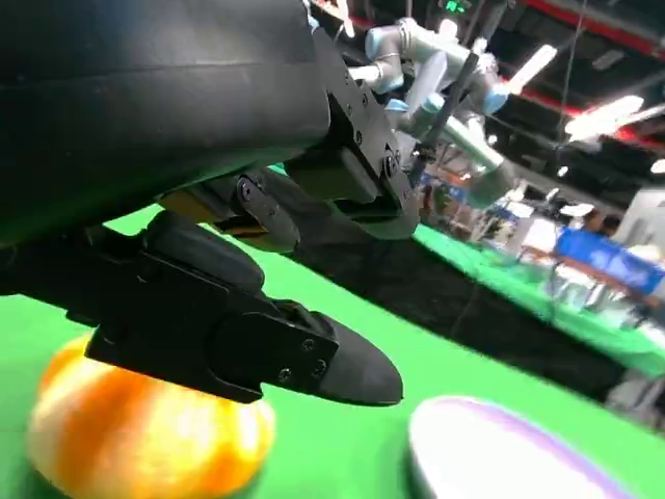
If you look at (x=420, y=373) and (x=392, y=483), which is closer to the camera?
(x=392, y=483)

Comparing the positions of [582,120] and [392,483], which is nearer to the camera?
[392,483]

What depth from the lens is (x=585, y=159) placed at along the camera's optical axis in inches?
222.15

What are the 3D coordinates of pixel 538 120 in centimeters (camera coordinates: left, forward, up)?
(-281.5, 570.7, 185.0)

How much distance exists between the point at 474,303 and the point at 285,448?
2.475ft

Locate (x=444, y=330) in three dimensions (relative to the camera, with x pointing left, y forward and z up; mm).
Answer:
(-242, 935, -181)

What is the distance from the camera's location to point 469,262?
90.9cm

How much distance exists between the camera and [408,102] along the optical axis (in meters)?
1.64

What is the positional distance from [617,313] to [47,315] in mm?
1079

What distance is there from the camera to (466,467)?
11.18 inches

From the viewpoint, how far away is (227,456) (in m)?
0.18

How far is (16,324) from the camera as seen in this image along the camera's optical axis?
24.0 cm

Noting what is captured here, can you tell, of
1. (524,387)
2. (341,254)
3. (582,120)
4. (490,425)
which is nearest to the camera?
(490,425)

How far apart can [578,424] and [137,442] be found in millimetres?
502

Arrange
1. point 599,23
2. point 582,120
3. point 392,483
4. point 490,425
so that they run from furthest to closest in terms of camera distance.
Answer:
point 582,120 → point 599,23 → point 490,425 → point 392,483

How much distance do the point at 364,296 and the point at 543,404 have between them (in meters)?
0.51

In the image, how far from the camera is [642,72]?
13.350 feet

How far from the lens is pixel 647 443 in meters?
0.52

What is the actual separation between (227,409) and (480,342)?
83.5 centimetres

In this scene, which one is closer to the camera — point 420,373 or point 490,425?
point 490,425

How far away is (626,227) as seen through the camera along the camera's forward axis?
1.50 meters

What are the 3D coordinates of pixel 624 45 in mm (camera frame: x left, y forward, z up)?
(-2684, 3786, 1937)

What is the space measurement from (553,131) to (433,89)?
4940 mm
